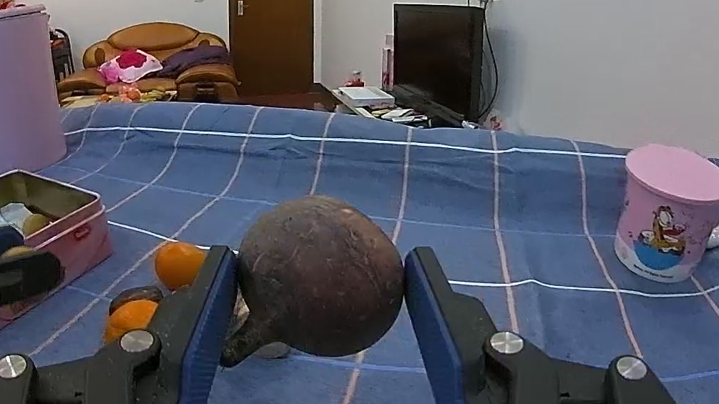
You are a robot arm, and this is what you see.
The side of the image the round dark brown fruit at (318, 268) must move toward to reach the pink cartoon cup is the right.
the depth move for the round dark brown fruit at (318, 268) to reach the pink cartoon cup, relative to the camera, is farther
